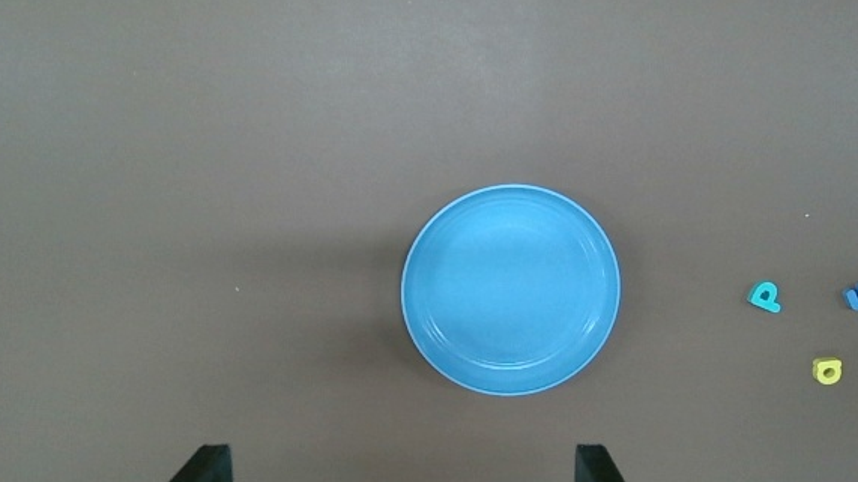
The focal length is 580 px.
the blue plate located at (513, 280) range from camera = 538 mm
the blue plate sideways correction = 75 mm right
